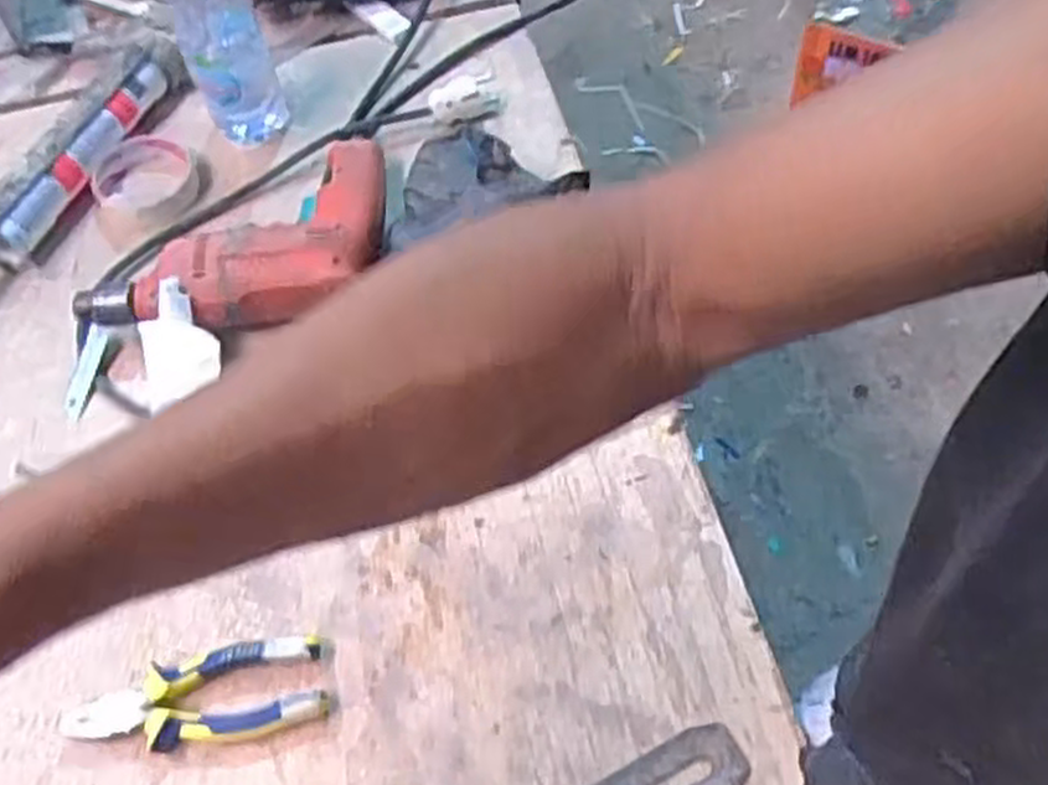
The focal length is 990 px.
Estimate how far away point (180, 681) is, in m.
0.596
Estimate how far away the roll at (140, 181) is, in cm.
83.5
